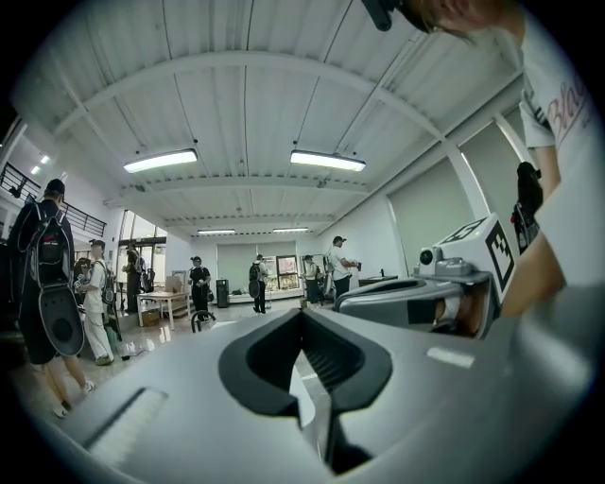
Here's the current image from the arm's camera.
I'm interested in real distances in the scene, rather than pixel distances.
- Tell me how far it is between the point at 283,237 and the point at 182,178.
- About 3.44 metres apart.
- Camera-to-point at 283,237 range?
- Looks like 4.93 metres.
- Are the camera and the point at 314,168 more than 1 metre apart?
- yes
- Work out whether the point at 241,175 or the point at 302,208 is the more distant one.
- That's the point at 302,208.
